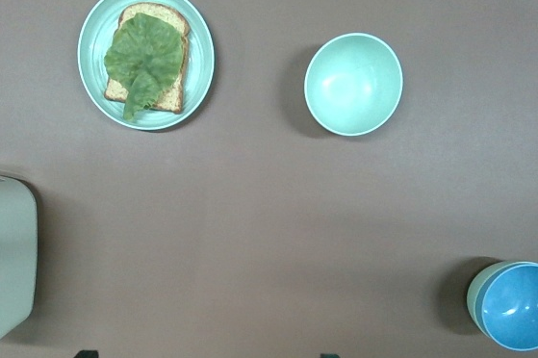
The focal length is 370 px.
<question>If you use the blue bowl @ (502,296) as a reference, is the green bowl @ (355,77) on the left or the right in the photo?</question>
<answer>Left</answer>
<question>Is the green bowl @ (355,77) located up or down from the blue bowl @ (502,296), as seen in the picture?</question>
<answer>Up</answer>
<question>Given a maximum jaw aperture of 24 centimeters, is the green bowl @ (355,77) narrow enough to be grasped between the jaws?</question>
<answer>Yes</answer>
